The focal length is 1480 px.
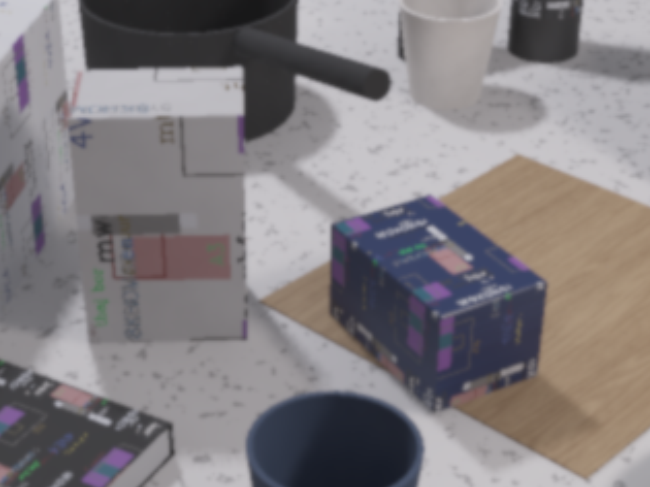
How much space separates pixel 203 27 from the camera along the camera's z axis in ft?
4.059

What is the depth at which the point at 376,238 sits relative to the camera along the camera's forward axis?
876mm

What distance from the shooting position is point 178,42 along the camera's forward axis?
41.97 inches

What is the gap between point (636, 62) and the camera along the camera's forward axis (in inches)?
49.33

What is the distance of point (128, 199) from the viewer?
2.781 ft

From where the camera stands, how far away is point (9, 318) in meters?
0.921

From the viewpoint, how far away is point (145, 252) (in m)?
0.867
